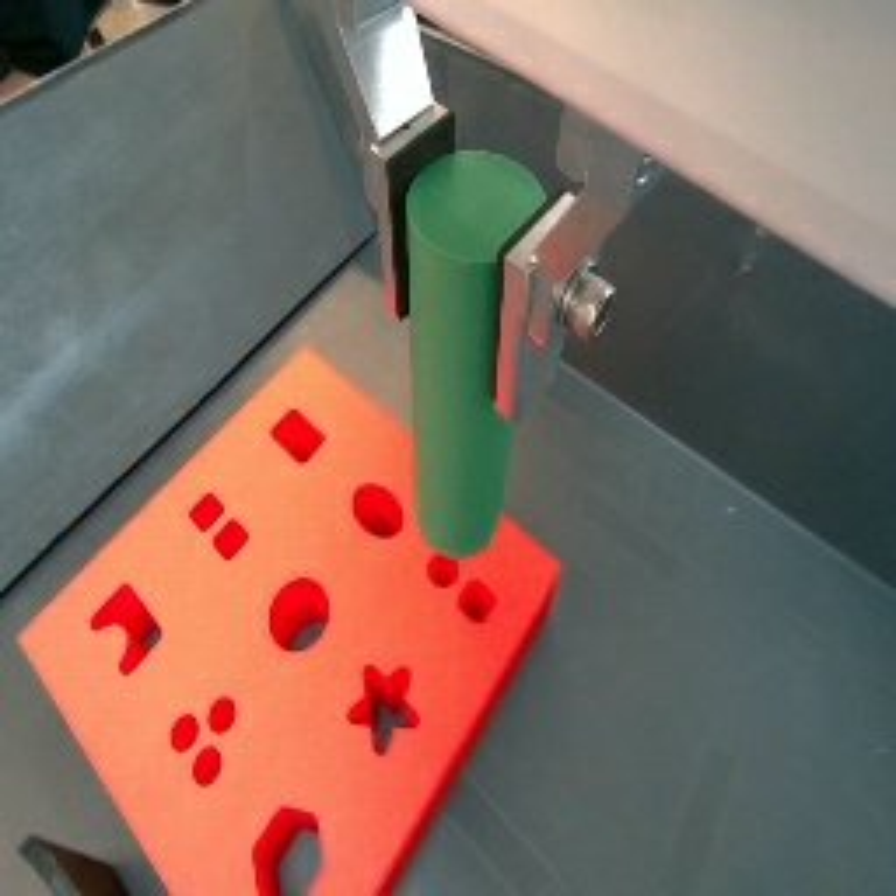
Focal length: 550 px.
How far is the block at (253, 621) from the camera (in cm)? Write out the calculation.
Real size ≈ 23.1 cm
Edge pixels: (139, 511), (439, 800)
Size in the image = √((439 − 139)² + (800 − 511)²) = 417 px
Distance = focal length × real size ÷ size in the image = 550 × 23.1 ÷ 417 = 30.5 cm
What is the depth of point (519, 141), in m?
0.43
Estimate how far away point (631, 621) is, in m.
0.37
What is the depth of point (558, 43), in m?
0.07
